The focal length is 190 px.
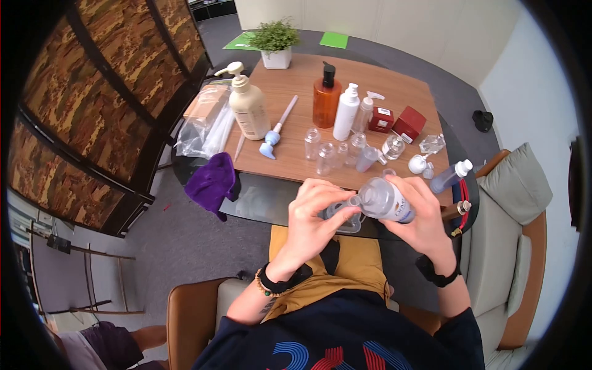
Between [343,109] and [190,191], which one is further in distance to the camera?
[190,191]

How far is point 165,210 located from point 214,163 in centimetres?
96.0

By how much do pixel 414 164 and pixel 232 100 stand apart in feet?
1.632

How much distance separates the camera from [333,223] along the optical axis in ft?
0.919

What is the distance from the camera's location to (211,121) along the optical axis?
52.0 centimetres

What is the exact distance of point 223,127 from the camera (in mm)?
520

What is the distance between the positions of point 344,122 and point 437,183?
32.1 cm

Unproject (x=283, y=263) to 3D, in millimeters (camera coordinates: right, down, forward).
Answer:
(-19, 127, 286)

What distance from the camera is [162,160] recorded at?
3.890 ft

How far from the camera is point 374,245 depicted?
2.074 feet

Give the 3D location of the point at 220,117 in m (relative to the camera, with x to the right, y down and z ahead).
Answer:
(-0.232, -0.205, 0.523)

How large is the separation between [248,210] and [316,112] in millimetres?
525

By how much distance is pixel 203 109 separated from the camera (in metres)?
0.521

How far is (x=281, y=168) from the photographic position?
482 millimetres

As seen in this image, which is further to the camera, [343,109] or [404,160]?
[404,160]

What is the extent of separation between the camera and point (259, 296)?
0.311m

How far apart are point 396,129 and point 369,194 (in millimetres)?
360

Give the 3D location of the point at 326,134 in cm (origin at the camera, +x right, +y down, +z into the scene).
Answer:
(8.9, -14.2, 52.0)

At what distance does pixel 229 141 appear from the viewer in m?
0.511

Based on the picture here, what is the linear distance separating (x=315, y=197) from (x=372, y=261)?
0.455m
